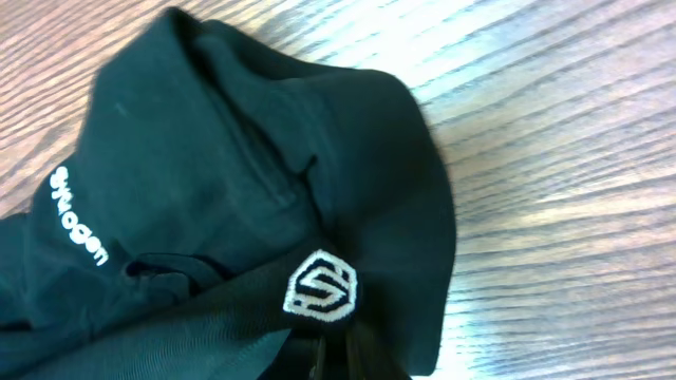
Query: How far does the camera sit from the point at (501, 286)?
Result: I'd say 6.4 inches.
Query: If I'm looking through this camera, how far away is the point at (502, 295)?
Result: Roughly 6.4 inches.
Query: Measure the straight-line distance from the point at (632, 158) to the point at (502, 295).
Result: Around 3.1 inches, point to point.
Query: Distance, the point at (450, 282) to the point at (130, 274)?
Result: I'd say 6.3 inches.
